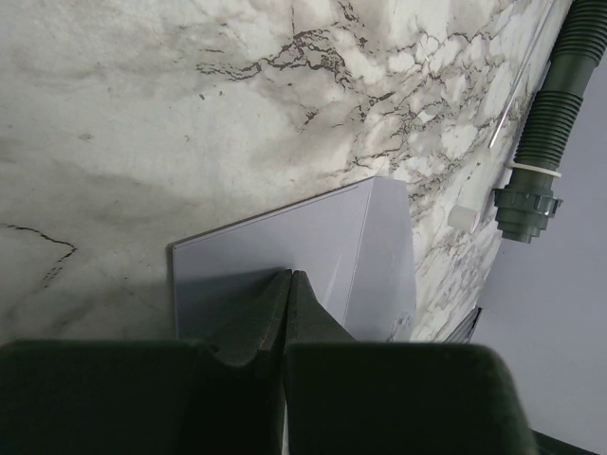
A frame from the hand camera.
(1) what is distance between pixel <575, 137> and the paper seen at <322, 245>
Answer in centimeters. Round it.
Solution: 64 cm
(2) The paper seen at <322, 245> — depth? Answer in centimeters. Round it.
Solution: 17 cm
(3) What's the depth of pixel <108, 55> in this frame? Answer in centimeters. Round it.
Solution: 7 cm
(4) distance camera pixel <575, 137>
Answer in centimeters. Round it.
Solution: 60 cm
